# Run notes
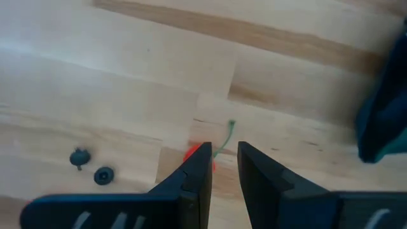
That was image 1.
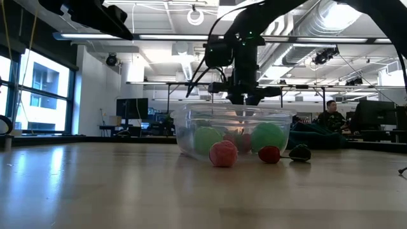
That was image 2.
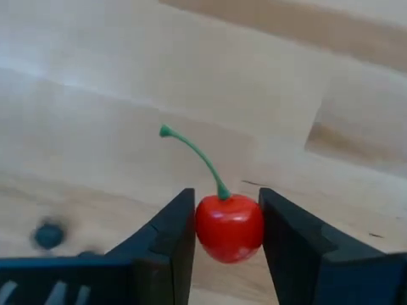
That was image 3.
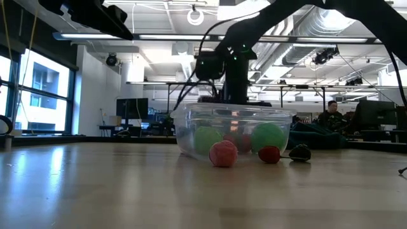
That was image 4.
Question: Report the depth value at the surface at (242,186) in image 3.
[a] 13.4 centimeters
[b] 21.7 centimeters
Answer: a

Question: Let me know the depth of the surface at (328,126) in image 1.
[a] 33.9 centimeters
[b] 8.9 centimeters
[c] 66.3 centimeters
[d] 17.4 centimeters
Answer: d

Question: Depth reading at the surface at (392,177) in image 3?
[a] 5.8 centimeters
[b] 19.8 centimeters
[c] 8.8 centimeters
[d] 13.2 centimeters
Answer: d

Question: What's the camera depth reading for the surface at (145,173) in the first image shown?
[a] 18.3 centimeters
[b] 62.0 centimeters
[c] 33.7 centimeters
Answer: a

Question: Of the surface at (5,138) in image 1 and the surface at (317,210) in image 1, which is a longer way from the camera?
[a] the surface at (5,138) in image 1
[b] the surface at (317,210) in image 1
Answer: a

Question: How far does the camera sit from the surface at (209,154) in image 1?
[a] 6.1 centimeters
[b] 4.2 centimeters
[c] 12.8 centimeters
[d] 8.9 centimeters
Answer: d

